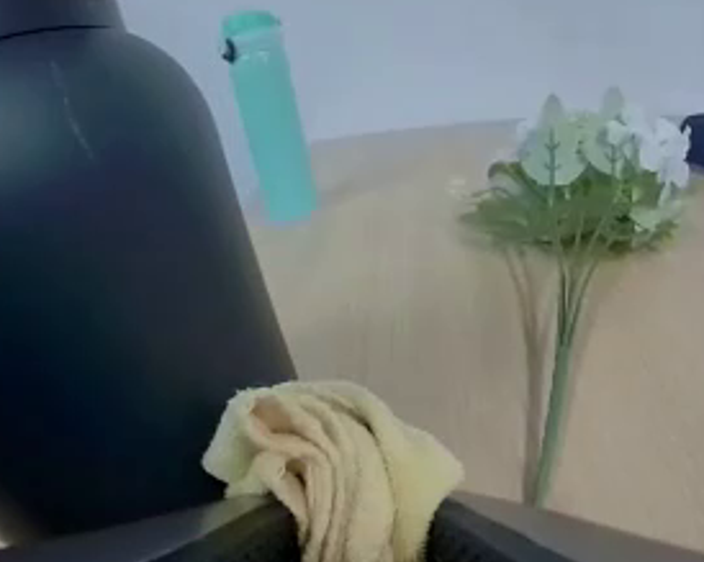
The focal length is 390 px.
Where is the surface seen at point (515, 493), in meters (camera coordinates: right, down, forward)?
(0.064, 0.084, 0.134)

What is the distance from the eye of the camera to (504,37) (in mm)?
784

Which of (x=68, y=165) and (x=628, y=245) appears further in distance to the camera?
(x=628, y=245)

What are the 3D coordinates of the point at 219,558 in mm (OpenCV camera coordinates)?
(-27, 55, 66)

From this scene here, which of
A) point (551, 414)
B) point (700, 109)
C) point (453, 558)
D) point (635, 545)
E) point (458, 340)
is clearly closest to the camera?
point (635, 545)

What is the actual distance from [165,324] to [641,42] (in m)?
1.134

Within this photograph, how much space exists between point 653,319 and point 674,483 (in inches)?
4.54

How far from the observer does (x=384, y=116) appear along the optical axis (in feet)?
3.025

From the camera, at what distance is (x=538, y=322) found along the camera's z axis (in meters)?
0.222

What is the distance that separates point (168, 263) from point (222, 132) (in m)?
1.030

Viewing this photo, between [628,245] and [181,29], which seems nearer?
[628,245]

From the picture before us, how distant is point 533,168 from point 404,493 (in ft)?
0.801

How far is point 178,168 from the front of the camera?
0.087 m

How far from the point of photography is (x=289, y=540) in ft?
0.292

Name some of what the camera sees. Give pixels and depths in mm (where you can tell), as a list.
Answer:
- kettle (19, 255)
- bunched yellow cloth (337, 524): 89 mm

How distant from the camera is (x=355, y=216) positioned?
0.429 meters

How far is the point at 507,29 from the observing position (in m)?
0.774

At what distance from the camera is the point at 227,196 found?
10.6 centimetres
